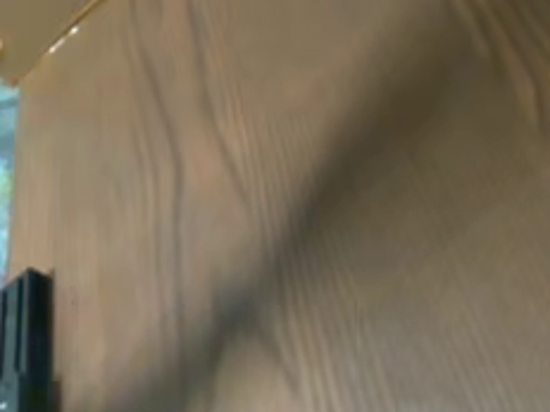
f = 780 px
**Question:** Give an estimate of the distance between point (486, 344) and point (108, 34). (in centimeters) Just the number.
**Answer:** 58.4

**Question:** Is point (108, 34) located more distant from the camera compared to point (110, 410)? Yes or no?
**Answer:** Yes

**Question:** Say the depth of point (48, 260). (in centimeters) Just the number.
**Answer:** 66.7

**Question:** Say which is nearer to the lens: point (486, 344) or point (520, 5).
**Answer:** point (486, 344)

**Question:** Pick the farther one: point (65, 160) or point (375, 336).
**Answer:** point (65, 160)

